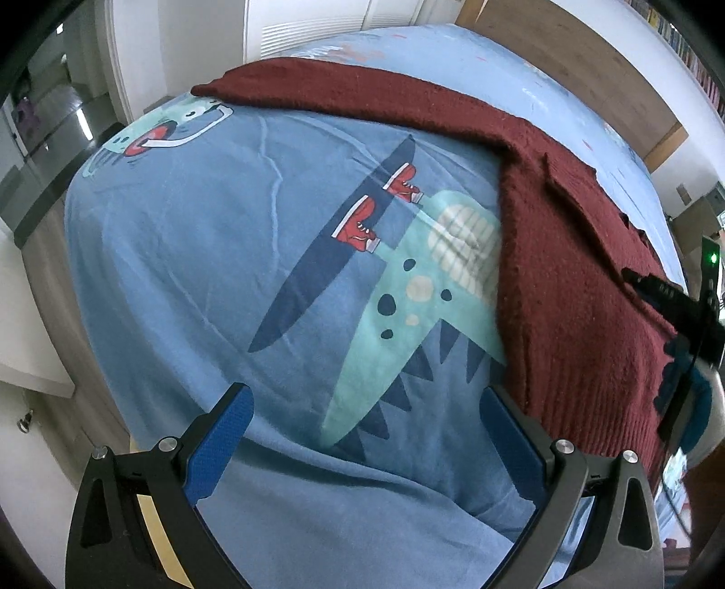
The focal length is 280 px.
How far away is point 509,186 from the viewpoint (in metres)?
0.24

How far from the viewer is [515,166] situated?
0.25 metres

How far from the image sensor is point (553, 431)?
0.553ft

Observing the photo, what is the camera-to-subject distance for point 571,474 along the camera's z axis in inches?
1.93

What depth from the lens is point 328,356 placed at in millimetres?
171

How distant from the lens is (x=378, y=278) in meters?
0.19

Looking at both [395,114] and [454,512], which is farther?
[395,114]

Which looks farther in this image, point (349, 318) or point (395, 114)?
point (395, 114)

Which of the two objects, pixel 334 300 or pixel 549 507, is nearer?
pixel 549 507

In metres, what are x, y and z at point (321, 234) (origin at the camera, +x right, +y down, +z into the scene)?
(-0.031, -0.051, 0.197)

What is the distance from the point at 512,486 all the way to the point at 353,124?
0.37 m

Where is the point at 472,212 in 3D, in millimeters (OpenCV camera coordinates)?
(100, -84, 232)

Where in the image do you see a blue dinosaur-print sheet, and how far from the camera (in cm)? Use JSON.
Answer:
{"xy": [254, 253], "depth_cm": 18.3}

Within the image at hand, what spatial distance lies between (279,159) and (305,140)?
0.04 meters

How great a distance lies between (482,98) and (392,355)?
483mm

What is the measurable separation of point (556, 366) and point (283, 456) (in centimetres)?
21.8

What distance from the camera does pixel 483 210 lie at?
0.772 ft

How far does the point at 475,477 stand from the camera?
0.532ft
